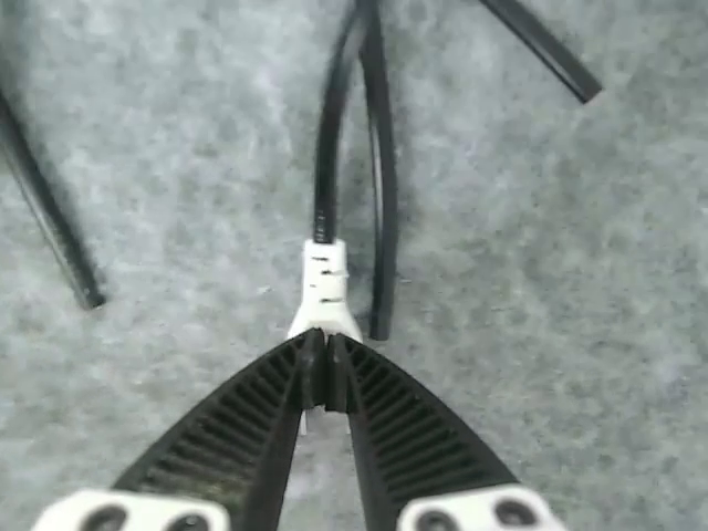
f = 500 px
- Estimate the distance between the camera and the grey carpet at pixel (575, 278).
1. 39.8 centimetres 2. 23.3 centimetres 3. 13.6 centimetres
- 3.
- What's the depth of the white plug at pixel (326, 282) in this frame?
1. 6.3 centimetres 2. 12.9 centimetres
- 2.
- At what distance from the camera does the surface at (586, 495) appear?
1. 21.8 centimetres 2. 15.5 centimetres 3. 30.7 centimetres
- 2.
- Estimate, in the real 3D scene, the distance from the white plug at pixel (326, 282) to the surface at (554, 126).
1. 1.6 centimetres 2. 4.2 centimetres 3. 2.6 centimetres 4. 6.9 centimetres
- 4.
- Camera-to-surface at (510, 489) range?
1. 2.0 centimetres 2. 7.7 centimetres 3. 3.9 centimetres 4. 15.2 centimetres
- 2.
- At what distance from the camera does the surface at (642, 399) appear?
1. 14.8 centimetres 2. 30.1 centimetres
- 1.
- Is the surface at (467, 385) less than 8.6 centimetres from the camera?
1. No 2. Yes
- 1.
